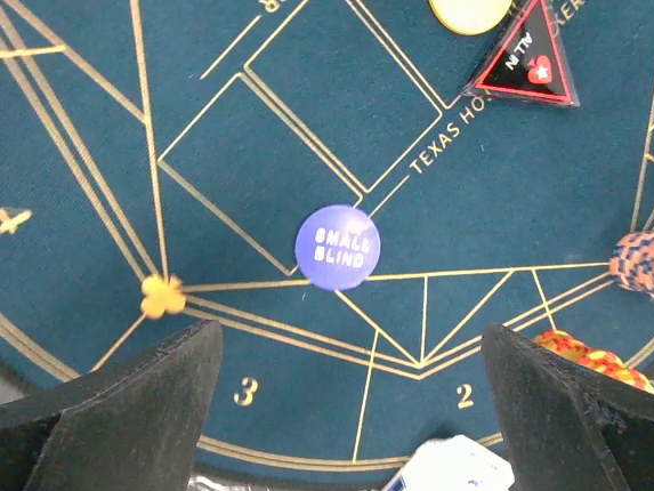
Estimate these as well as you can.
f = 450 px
Q1. Which side of the image, left or right, is nearer to the yellow disc?
A1. right

Q2. Which way should the yellow disc be pushed to move it toward the middle of the photo, right or left?
A2. left

